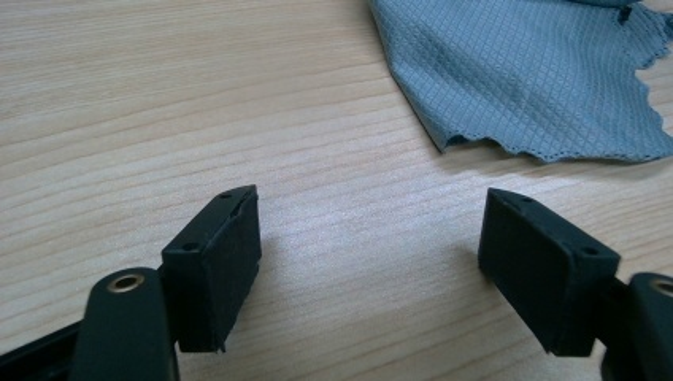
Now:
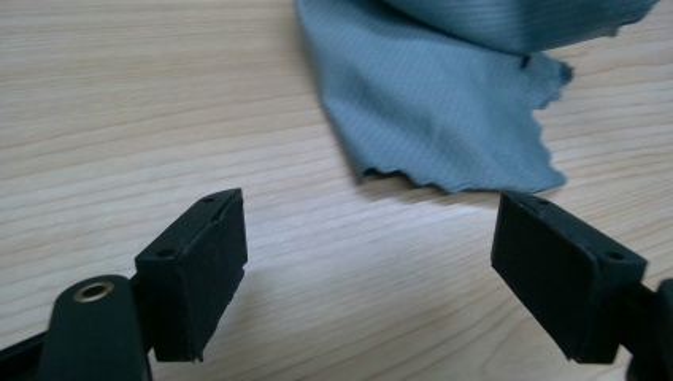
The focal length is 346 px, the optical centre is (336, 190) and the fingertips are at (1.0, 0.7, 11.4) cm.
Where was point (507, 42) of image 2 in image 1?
out of view
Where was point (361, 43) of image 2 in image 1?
[434, 4]
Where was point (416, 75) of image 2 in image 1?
[498, 35]
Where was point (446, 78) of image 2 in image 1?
[533, 37]
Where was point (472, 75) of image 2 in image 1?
[562, 32]
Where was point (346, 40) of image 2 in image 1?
[418, 2]
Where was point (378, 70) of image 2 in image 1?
[454, 32]
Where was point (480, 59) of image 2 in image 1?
[570, 14]
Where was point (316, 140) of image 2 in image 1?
[390, 110]
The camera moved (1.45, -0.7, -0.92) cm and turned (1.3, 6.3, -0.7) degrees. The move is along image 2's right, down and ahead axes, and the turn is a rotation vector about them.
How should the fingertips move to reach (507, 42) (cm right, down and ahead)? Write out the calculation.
In image 1: out of view, so can't triangulate
Depth ≈ 16.9 cm
Right of the camera ≈ 8.4 cm
Down from the camera ≈ -7.4 cm
From the fingertips = (right, down, depth) - fingertips = (8.4, -7.4, 16.9) - (1.0, 0.7, 11.4) = (7.4, -8.1, 5.5) cm
Would the fingertips close on that exact spot? no
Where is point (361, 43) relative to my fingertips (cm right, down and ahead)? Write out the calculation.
In image 1: (434, 4)
Lens distortion: small
With the camera's turn undone = (434, 4) rotated by (-1.3, -6.3, 0.7) degrees = (395, 19)
Parallax in x = 395 - 361 = 34 px
Pixels from centre = 395 - 336 = 59 px
Depth = (focal length * move right - pixels from centre * move ahead) / parallax = (346 * 1.45 - 59 * (-0.92)) / 34 = (501.7 - (-54.28)) / 34 = 555.98 / 34 = 16.4 cm
Right of the camera = (x - centre x) * depth / focal length = (361 - 336) * 16.4 / 346 = 1.2 cm
Down from the camera = (y - centre y) * depth / focal length = (43 - 190) * 16.4 / 346 = -7.0 cm
From the fingertips = (right, down, depth) - fingertips = (1.2, -7.0, 16.4) - (1.0, 0.7, 11.4) = (0.2, -7.7, 5.0) cm
Would the fingertips close on that exact spot? no
